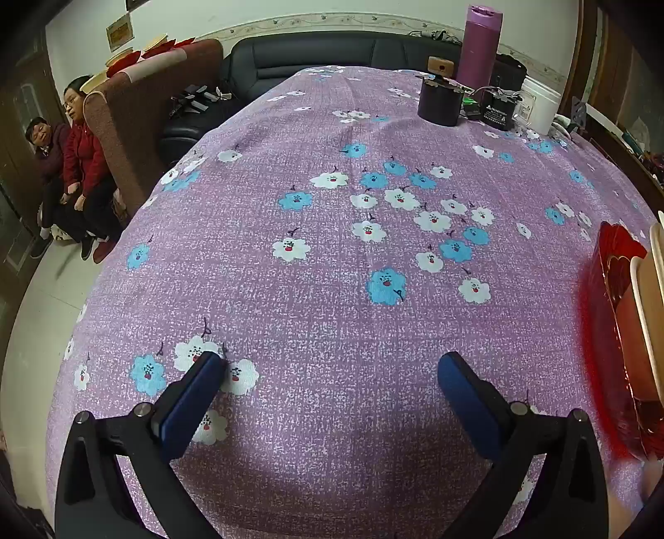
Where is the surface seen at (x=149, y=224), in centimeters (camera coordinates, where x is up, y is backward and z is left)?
(4.1, -15.4, 13.6)

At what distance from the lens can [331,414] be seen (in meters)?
0.099

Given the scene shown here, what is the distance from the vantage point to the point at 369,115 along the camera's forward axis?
0.260 metres

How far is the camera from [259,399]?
0.101 m

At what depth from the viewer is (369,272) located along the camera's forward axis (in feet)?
0.454

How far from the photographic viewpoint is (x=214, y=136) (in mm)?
226

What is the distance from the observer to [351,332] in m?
0.119

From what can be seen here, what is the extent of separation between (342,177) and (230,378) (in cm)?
15.8

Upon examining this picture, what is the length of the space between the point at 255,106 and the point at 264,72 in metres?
1.188

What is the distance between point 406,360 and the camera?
112mm

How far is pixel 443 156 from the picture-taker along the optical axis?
21.0cm

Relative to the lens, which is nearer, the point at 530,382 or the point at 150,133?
the point at 530,382

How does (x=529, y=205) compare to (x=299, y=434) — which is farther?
(x=529, y=205)

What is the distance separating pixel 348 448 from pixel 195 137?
1.199 metres

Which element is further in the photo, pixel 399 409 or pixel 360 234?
pixel 360 234

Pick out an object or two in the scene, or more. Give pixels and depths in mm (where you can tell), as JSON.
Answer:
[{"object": "dark cup", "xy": [440, 104], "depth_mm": 243}, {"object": "black box", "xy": [500, 108], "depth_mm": 257}, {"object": "red translucent plate", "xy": [614, 332]}, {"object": "purple flowered tablecloth", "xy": [332, 249], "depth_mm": 146}, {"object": "cream bowl", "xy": [648, 299]}, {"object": "purple flask", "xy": [482, 46]}]

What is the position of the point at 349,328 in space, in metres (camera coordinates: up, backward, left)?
(-0.023, -0.121, -0.009)

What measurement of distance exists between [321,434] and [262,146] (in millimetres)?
224
